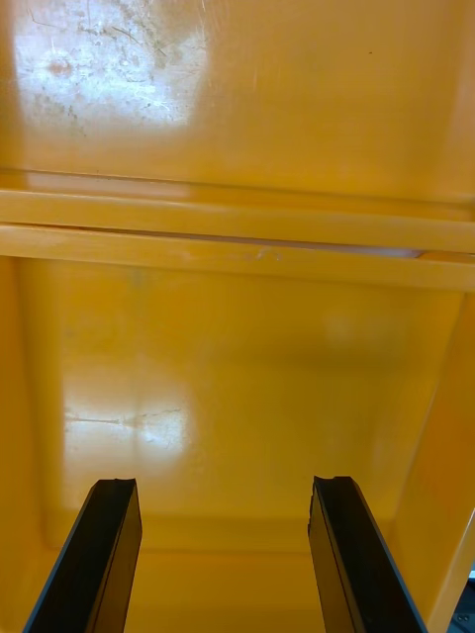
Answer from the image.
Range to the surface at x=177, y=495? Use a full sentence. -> The range from the camera to the surface at x=177, y=495 is 31.7 centimetres.
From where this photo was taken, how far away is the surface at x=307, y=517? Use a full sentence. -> The z-distance from the camera to the surface at x=307, y=517 is 33.1 centimetres.
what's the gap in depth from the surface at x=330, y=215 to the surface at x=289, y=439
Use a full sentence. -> From the camera, the surface at x=289, y=439 is more distant than the surface at x=330, y=215 by 12.2 centimetres.
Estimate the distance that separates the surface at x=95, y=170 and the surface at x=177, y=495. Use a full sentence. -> The real-world distance between the surface at x=95, y=170 and the surface at x=177, y=495 is approximately 25.4 centimetres.
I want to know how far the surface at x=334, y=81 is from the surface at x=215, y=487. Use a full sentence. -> The surface at x=334, y=81 and the surface at x=215, y=487 sit about 30.0 centimetres from each other.
